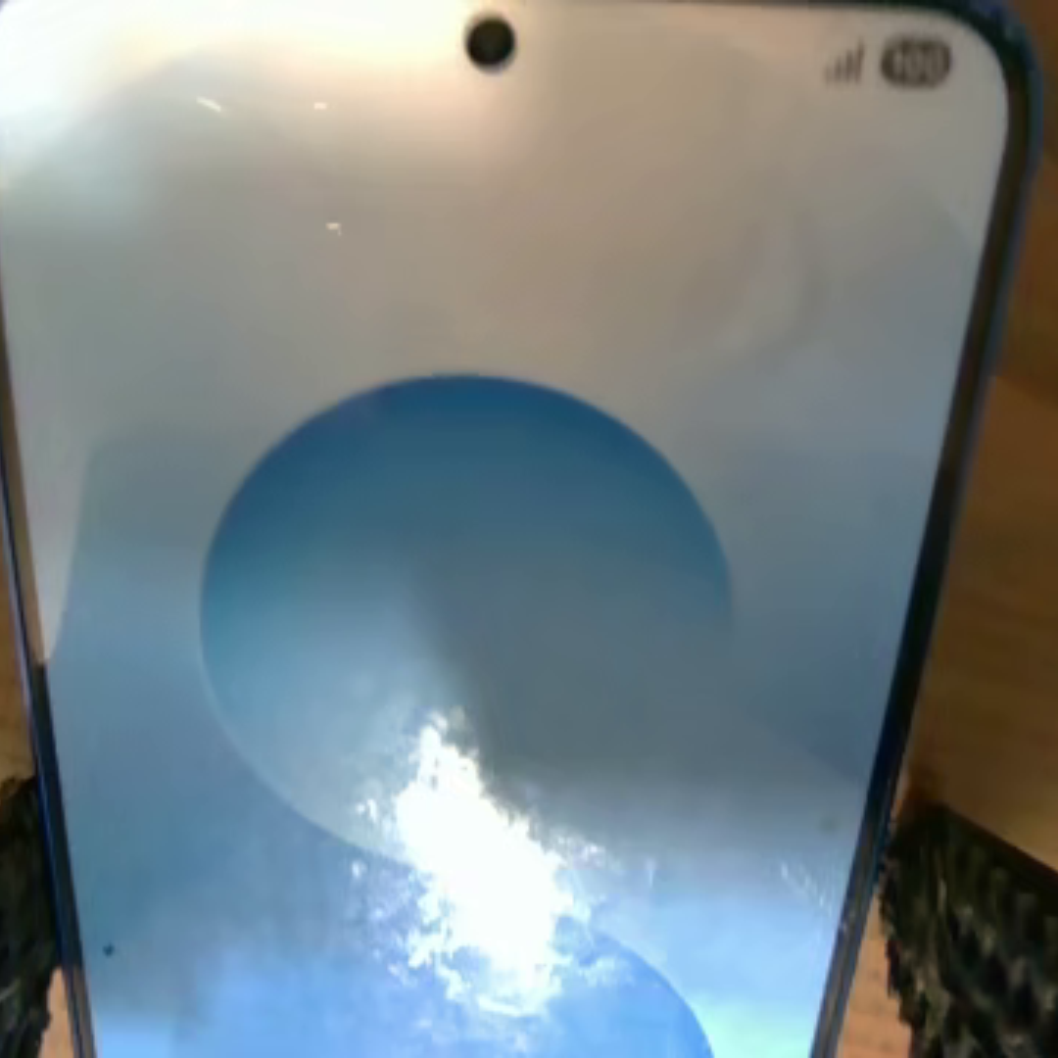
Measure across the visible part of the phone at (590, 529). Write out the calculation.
True size ≈ 7.5 cm
Edge pixels: (7, 529), (947, 529)
Size in pixels = 947 - 7 = 940 px
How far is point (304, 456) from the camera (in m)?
0.072
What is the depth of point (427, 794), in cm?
8.1
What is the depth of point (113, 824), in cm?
8.4
